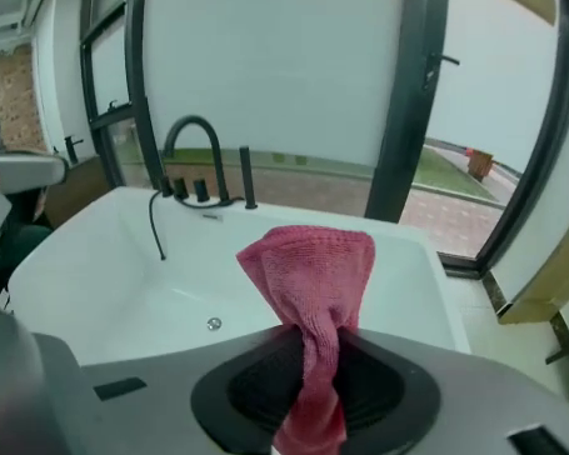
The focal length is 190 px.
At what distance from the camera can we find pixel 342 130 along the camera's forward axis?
76.7 centimetres

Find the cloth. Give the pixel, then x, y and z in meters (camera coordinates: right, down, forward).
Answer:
(310,291), at (0.013, 0.033, 0.093)

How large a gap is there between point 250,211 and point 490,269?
1386mm

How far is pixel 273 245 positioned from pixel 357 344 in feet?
0.22

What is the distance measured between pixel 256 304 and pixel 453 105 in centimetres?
114.6

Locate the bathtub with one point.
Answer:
(103,259)

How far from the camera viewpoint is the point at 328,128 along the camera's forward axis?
2.572 feet

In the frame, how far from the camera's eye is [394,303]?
18.35 inches

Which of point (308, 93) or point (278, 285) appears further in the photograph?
point (308, 93)

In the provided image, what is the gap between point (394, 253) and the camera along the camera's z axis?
467mm

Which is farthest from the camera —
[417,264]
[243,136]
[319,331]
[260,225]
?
[243,136]

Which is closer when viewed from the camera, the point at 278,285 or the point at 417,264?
the point at 278,285

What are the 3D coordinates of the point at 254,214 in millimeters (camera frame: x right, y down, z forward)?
(-89, -39, 568)

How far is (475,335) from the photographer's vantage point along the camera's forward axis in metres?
0.56

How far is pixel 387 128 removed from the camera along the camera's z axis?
670mm

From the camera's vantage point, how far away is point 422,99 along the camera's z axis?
536 millimetres

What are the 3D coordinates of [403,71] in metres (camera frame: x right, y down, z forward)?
(0.419, -0.613, 0.512)

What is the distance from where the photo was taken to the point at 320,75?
67.0cm

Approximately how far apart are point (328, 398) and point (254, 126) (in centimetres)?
102.9
